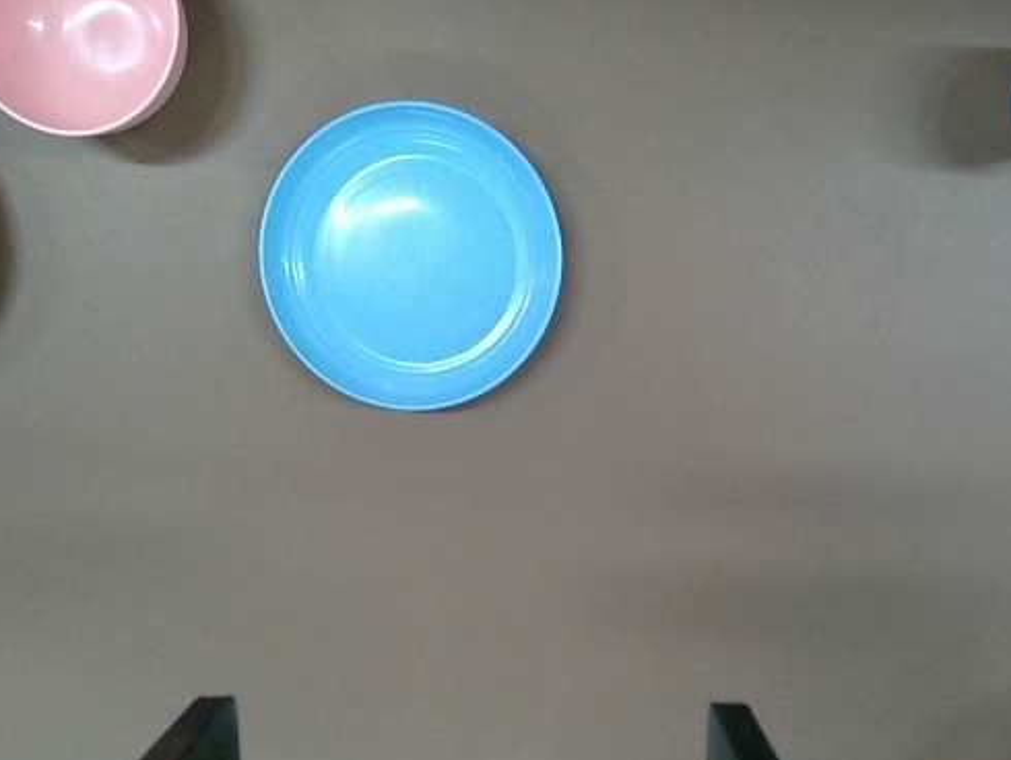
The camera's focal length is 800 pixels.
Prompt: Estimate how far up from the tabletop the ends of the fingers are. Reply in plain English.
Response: The tips are 40.5cm up.

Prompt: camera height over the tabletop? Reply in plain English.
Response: It's 55.7cm up.

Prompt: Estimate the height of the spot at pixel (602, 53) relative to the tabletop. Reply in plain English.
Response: It's 0.0cm up.

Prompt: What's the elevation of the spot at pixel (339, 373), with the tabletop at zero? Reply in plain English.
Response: It's 1.5cm up.

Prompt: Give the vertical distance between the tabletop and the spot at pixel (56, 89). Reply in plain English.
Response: Its height is 2.3cm.

